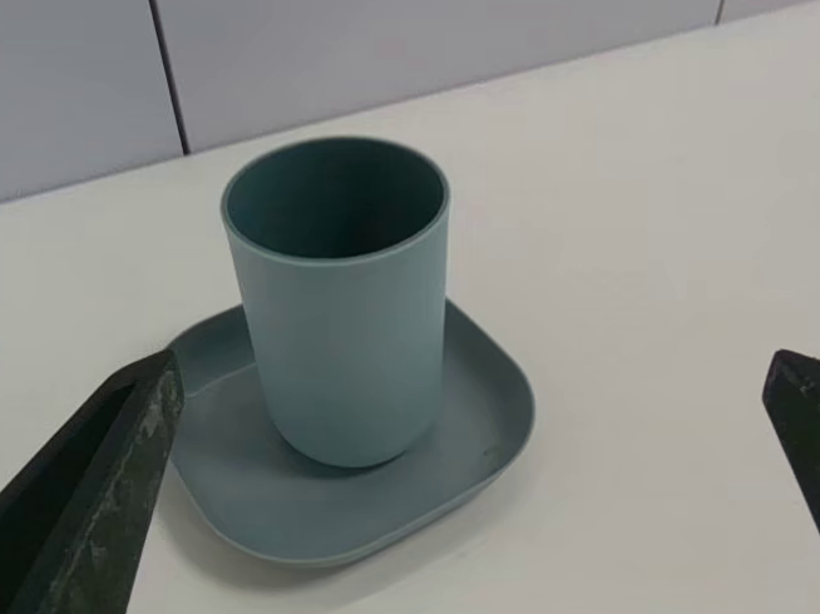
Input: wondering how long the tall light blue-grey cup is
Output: A ruler laid along the tall light blue-grey cup would read about 0.117 metres.
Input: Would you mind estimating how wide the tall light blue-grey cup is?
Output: Measured across, the tall light blue-grey cup comes to 0.065 metres.
